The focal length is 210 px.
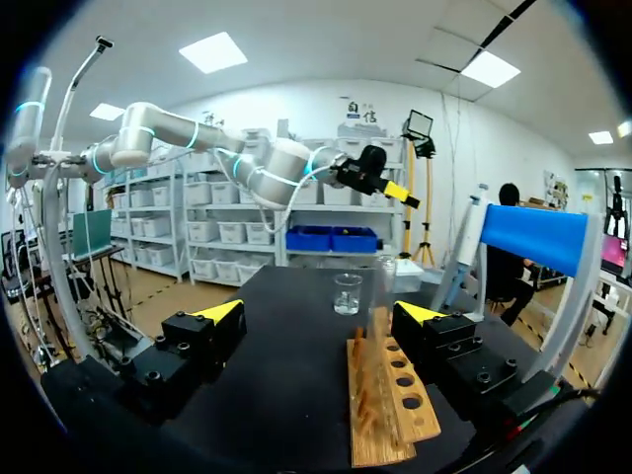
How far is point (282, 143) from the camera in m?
0.448

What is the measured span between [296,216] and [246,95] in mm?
1858

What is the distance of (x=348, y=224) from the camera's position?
243.1 centimetres

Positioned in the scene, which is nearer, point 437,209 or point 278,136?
point 278,136

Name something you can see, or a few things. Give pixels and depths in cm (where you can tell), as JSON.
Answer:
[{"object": "beaker", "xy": [346, 293]}, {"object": "rack", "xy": [391, 395], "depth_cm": 14.4}, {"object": "clear tube", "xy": [378, 291]}]

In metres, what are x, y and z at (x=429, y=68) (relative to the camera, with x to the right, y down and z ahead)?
(1.269, -1.896, 1.623)

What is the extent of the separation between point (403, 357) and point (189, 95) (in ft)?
11.860

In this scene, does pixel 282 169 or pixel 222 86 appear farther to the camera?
pixel 222 86

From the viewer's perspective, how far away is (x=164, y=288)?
1.907 meters

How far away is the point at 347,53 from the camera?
1637 millimetres

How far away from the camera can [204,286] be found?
6.926ft

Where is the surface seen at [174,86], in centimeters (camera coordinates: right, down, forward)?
(-203.4, -201.8, 182.4)

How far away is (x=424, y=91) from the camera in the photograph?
2.090m

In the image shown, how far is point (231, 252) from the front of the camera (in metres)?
2.314

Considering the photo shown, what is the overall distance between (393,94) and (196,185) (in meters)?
2.609

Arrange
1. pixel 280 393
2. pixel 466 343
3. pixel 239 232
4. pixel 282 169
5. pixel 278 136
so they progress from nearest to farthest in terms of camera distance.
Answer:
pixel 466 343 → pixel 280 393 → pixel 282 169 → pixel 278 136 → pixel 239 232

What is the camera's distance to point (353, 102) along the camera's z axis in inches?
86.97

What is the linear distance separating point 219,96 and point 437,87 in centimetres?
307.4
